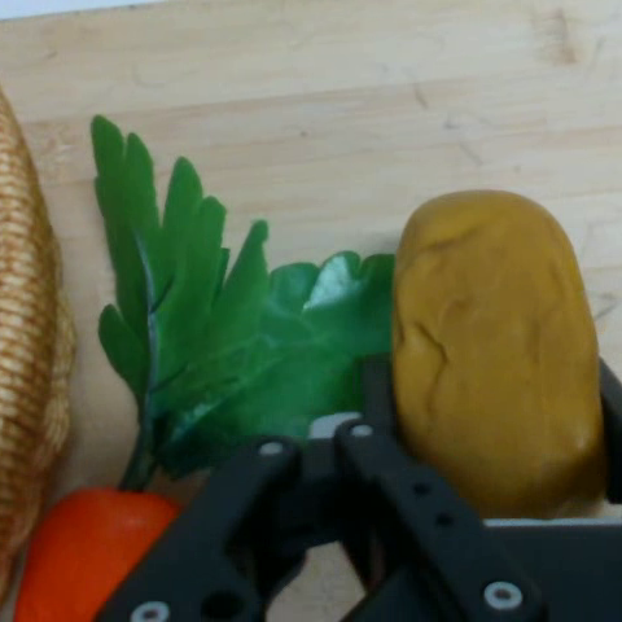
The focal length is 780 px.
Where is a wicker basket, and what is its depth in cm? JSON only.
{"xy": [18, 325], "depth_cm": 15.7}
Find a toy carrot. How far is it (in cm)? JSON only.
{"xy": [84, 559], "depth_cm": 17.8}
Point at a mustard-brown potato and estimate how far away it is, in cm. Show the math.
Position in the image: (491, 337)
Endpoints: (393, 362), (597, 347)
Size in pixels = √((597 - 393)² + (362 - 347)²) = 205 px
True size ≈ 4.3 cm
Depth = focal length · true size / size in pixels = 780 · 4.3 / 205 = 16.4 cm
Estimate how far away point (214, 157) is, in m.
0.26
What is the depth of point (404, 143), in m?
0.25
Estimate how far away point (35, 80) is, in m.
0.27
